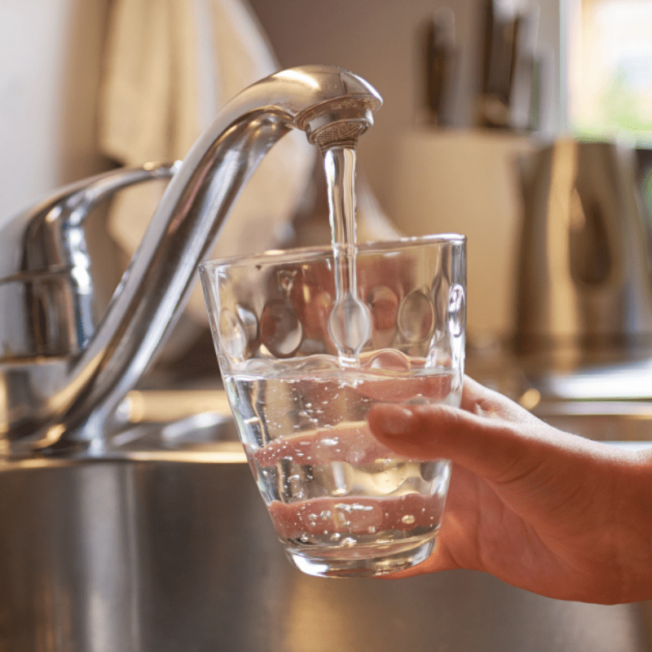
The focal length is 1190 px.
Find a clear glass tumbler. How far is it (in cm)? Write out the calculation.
Position in the image: (339, 391)
Edges: (332, 249), (351, 574)
Apparent size = sqrt((351 - 332)^2 + (574 - 249)^2) = 326 px
Real size ≈ 10.3 cm
Distance = focal length * real size / apparent size = 1190 * 10.3 / 326 = 37.6 cm
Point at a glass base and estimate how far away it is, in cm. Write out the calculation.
Position in the image: (360, 560)
Edges: (293, 565), (433, 548)
Apparent size = sqrt((433 - 293)^2 + (565 - 548)^2) = 141 px
Real size ≈ 4.5 cm
Distance = focal length * real size / apparent size = 1190 * 4.5 / 141 = 38.0 cm
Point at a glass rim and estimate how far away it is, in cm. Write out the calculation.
Position in the image: (328, 250)
Edges: (200, 265), (464, 235)
Apparent size = sqrt((464 - 200)^2 + (265 - 235)^2) = 266 px
Real size ≈ 8.2 cm
Distance = focal length * real size / apparent size = 1190 * 8.2 / 266 = 36.7 cm
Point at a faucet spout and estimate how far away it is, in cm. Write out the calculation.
Position in the image: (196, 238)
Edges: (39, 447), (319, 65)
Apparent size = sqrt((319 - 39)^2 + (447 - 65)^2) = 474 px
Real size ≈ 18.6 cm
Distance = focal length * real size / apparent size = 1190 * 18.6 / 474 = 46.7 cm
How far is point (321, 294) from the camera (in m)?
0.38
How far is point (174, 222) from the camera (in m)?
0.47
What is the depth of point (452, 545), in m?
0.46
